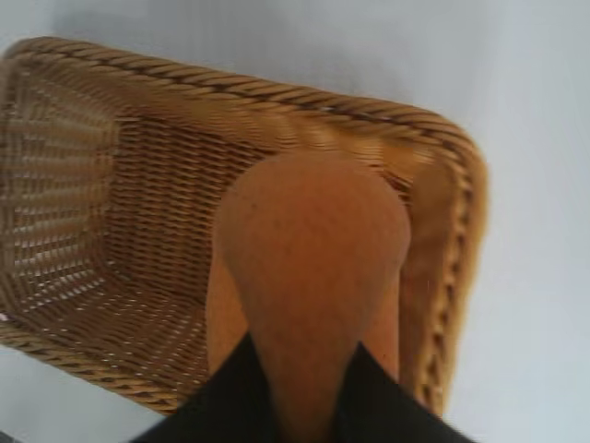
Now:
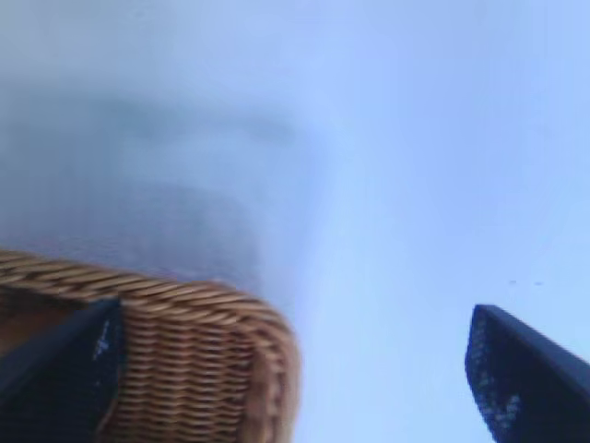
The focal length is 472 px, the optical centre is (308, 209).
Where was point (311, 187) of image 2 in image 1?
[473, 63]
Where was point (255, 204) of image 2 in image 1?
[412, 79]
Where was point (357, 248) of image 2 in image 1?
[518, 130]
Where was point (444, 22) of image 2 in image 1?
out of view
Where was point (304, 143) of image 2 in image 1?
[472, 15]
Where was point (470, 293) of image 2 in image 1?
out of view
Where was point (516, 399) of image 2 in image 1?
on the gripper
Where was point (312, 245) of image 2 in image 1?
[467, 124]
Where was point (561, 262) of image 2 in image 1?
out of view
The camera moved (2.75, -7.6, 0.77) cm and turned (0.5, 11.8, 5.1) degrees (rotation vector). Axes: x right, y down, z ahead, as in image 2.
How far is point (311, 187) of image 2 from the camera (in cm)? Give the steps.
Same point in image 1: (473, 63)
Lens distortion: small
Without the rotation = (473, 63) rotated by (-0.5, -11.8, -5.1) degrees = (357, 65)
Shift in y = 65 - 187 = -122 px
Pixels from centre = 65 - 209 = -144 px
Depth = (focal length * move down - pixels from centre * move ahead) / shift = (472 * (-7.6) - (-144) * 0.77) / (-122) = (-3587.2 - (-110.88)) / (-122) = -3476.32 / (-122) = 28.5 cm
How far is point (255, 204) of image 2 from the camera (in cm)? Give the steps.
Same point in image 1: (412, 79)
Lens distortion: small
Without the rotation = (412, 79) rotated by (-0.5, -11.8, -5.1) degrees = (302, 82)
Shift in y = 82 - 204 = -122 px
Pixels from centre = 82 - 209 = -127 px
Depth = (focal length * move down - pixels from centre * move ahead) / shift = (472 * (-7.6) - (-127) * 0.77) / (-122) = (-3587.2 - (-97.79)) / (-122) = -3489.41 / (-122) = 28.6 cm
